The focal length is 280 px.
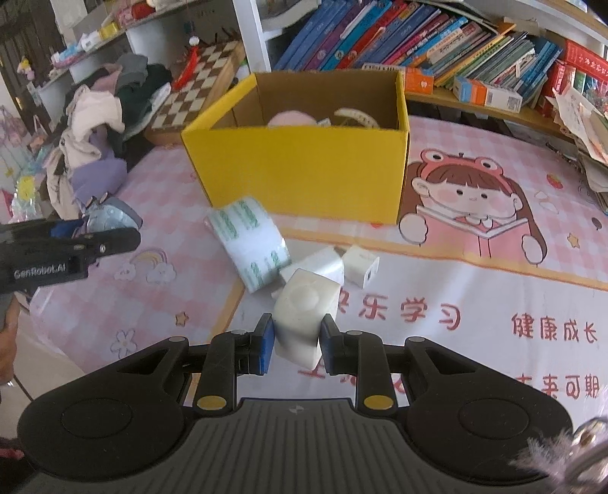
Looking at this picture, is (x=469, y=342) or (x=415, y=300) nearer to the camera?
(x=469, y=342)

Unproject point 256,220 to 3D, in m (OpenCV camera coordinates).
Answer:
(-0.031, -0.026, 0.226)

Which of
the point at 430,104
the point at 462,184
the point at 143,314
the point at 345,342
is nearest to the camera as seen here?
the point at 345,342

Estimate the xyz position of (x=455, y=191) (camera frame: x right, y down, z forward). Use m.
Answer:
(0.211, -0.082, 0.325)

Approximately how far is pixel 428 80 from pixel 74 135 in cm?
68.5

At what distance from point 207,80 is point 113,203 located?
443 millimetres

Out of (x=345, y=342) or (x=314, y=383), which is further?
(x=314, y=383)

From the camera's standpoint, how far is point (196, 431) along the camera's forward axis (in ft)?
0.153

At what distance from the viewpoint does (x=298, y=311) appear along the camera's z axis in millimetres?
136

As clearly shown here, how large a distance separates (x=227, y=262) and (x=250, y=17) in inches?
18.54

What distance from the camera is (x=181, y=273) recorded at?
12.05 inches

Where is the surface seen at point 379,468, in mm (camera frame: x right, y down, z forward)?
(15, 38, 38)

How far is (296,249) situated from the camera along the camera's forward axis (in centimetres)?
30.3

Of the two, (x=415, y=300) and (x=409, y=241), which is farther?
(x=409, y=241)

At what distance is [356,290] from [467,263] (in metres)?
0.124

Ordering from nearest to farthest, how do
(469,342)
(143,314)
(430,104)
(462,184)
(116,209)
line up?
(116,209)
(469,342)
(143,314)
(462,184)
(430,104)

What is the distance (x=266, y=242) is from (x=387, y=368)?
0.167m

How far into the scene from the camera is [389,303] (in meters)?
0.247

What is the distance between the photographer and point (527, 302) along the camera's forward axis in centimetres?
21.5

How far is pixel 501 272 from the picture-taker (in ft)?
0.796

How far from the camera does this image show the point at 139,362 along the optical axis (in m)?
0.072

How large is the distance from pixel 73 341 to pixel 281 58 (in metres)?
0.668

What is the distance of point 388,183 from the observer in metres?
0.259
